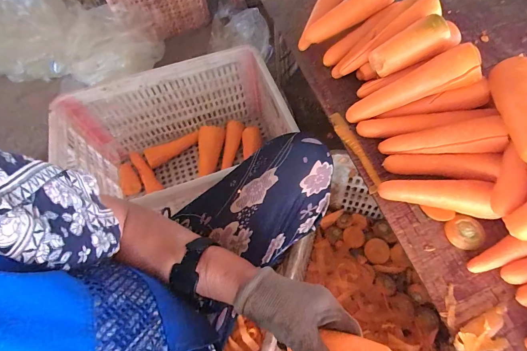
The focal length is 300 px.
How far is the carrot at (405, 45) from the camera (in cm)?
52.3
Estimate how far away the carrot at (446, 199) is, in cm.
45.0
